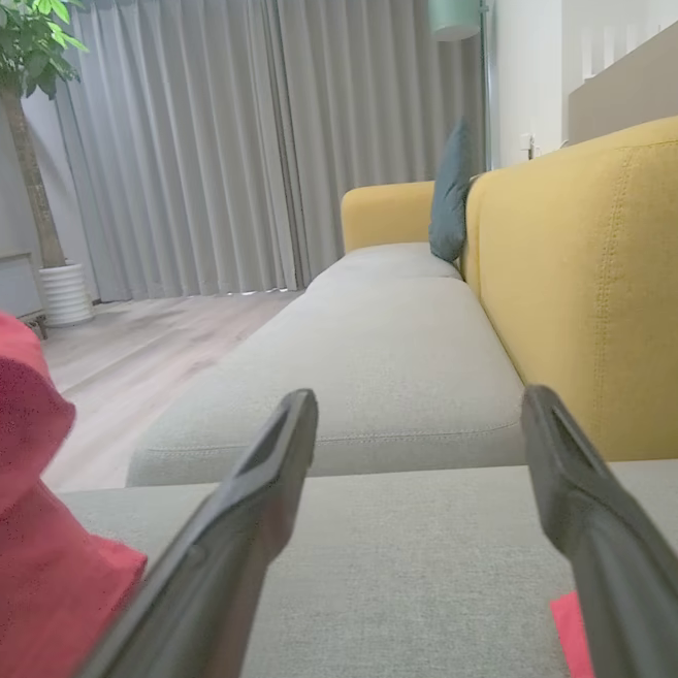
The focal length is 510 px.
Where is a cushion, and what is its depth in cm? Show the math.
Location: (391, 346)
Edges: (188, 386), (512, 368)
Apparent size = sqrt((512 - 188)**2 + (386 - 368)**2) = 324 px
Physical size ~ 51.3 cm
Distance = focal length * physical size / apparent size = 510 * 51.3 / 324 = 80.8 cm
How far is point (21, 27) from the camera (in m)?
2.618
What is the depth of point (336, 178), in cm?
360.2
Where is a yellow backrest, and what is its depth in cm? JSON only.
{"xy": [671, 256], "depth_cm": 49.7}
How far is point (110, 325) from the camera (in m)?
3.075
